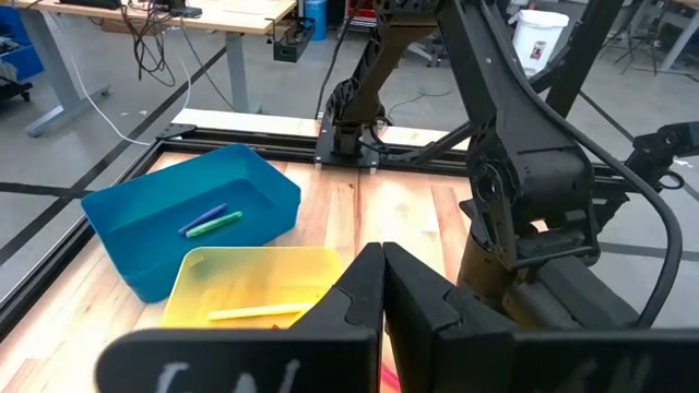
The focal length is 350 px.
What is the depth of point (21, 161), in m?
2.063
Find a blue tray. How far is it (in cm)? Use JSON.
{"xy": [139, 211], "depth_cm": 54.9}
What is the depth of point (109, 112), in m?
2.599
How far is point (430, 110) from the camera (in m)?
3.015
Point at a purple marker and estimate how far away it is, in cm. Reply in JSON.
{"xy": [212, 214], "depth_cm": 56.1}
